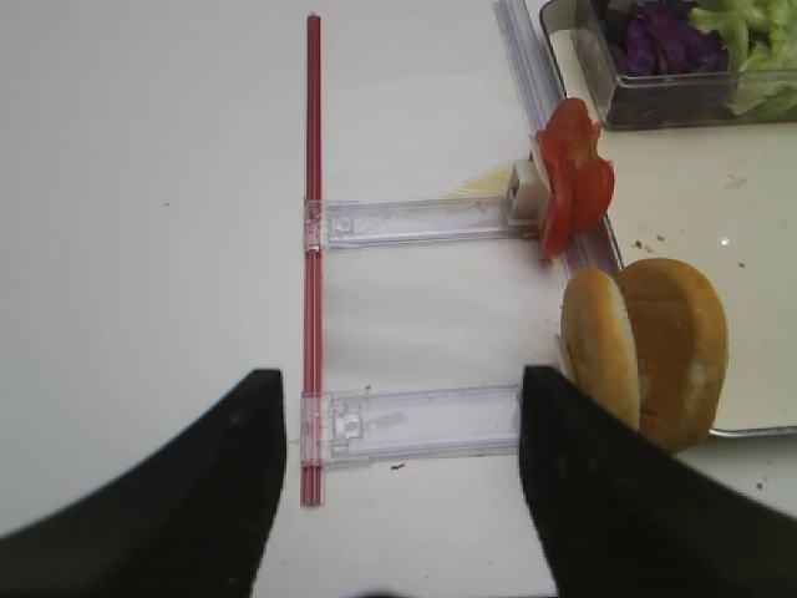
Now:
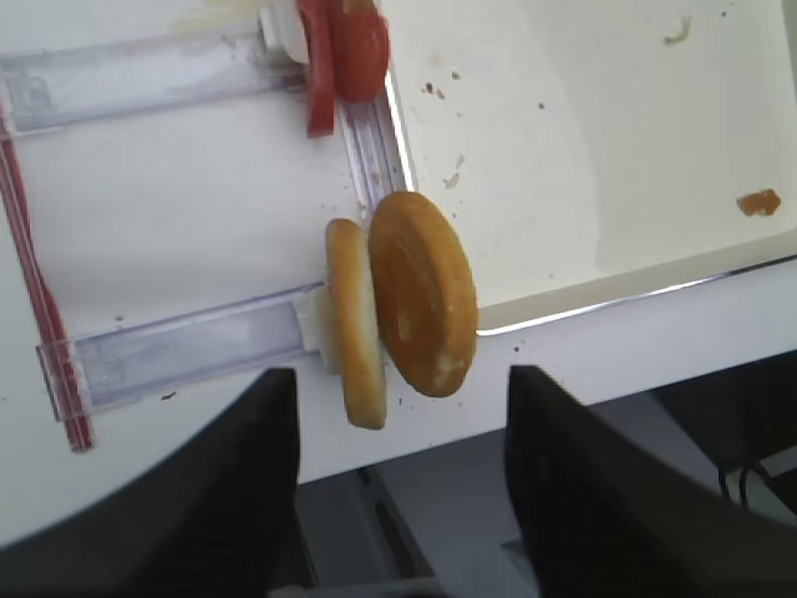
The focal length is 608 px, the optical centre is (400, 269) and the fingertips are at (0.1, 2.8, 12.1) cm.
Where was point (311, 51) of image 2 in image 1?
[555, 182]
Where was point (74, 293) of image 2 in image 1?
[340, 361]
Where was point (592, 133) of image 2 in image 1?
out of view
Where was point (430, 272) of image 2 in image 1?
[672, 294]
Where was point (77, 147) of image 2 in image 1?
[365, 261]
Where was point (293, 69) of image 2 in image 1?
[529, 220]
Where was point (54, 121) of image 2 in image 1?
[353, 243]
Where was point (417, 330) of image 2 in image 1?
[660, 373]
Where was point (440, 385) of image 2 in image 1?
[692, 409]
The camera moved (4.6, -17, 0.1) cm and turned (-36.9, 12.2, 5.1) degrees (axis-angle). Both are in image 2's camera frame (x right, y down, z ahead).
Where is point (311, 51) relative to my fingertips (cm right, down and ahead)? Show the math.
In image 1: (555, 182)
Lens distortion: small
With the camera's turn undone = (555, 182) rotated by (36.9, -12.2, -5.1) degrees = (418, -341)
Disparity in y = -341 - 51 = -392 px
Pixels from centre = -341 - 269 = -610 px
Depth = (focal length × move down - pixels from centre × move ahead) / disparity = (608 × (-17) - (-610) × 0.1) / (-392) = (-10336 - (-61)) / (-392) = -10275 / (-392) = 26.2 cm
Right of the camera = (x - centre x) × depth / focal length = (311 - 400) × 26.2 / 608 = -3.8 cm
Down from the camera = (y - centre y) × depth / focal length = (51 - 269) × 26.2 / 608 = -9.4 cm
From the fingertips = (right, down, depth) - fingertips = (-3.8, -9.4, 26.2) - (0.1, 2.8, 12.1) = (-3.9, -12.2, 14.1) cm
Is that point where the fingertips would close? no
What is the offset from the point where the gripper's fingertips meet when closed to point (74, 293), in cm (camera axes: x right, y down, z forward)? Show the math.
In image 1: (340, 361)
Lens distortion: small
With the camera's turn undone = (340, 361) rotated by (36.9, -12.2, -5.1) degrees = (173, -52)
Disparity in y = -52 - 293 = -345 px
Pixels from centre = -52 - 269 = -321 px
Depth = (focal length × move down - pixels from centre × move ahead) / disparity = (608 × (-17) - (-321) × 0.1) / (-345) = (-10336 - (-32.1)) / (-345) = -10303.9 / (-345) = 29.9 cm
Right of the camera ≈ -15.9 cm
Down from the camera ≈ 1.1 cm
From the fingertips = (right, down, depth) - fingertips = (-15.9, 1.1, 29.9) - (0.1, 2.8, 12.1) = (-16.0, -1.7, 17.8) cm
Is that point where the fingertips would close? no
